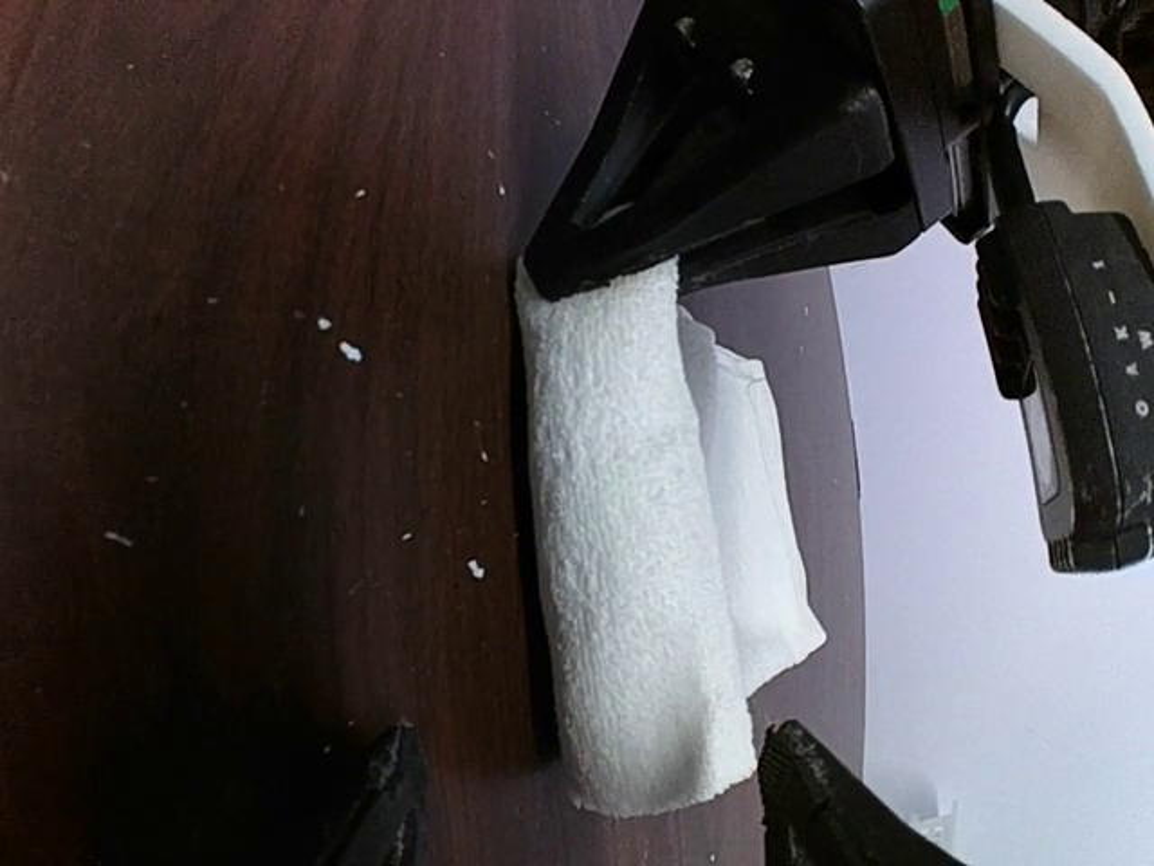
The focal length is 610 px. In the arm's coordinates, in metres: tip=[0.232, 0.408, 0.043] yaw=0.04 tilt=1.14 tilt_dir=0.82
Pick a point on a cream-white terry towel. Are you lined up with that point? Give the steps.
Cream-white terry towel: at (675, 608)
Going straight down, the gripper lands at: (456, 731)
Error right in the picture ≈ 0.021 m
Error up in the picture ≈ 0.025 m
Picture right, in the arm's axes = (cos(yaw), sin(yaw)) = (cos(0.04), sin(0.04)) = (0.999, 0.040)
Picture up, in the arm's axes = (-sin(yaw), cos(yaw)) = (-0.040, 0.999)
Move = error right × picture right + error up × picture up = 0.021 × (0.999, 0.040) + 0.025 × (-0.040, 0.999) = (0.020, 0.026) m
New position = tip + move = (0.232, 0.408) + (0.020, 0.026) = (0.252, 0.434) m
Distance to move = √(0.020² + 0.026²) = 0.033 m
Lined up (within 0.02 m)? 0.033 ≥ 0.02, so no
